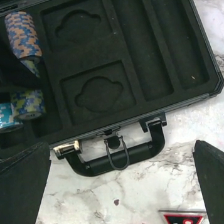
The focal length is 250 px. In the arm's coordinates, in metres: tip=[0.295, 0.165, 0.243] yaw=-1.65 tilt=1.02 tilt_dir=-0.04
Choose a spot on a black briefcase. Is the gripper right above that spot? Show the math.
Black briefcase: pixel (167, 33)
Where the gripper would land: (137, 151)
Error right in the image ≈ 0.047 m
Error up in the image ≈ 0.169 m
Image right, in the arm's axes = (cos(yaw), sin(yaw)) = (cos(-1.65), sin(-1.65)) = (-0.079, -0.997)
Image up, in the arm's axes = (-sin(yaw), cos(yaw)) = (0.997, -0.079)
Move = error right · image right + error up · image up = 0.047 · (-0.079, -0.997) + 0.169 · (0.997, -0.079) = (0.165, -0.060) m
Target = tip + move = (0.295, 0.165) + (0.165, -0.060) = (0.460, 0.105) m
Length of the move = √(0.165² + (-0.060)²) = 0.176 m
Lined up (within 0.02 m)? 0.176 ≥ 0.02, so no
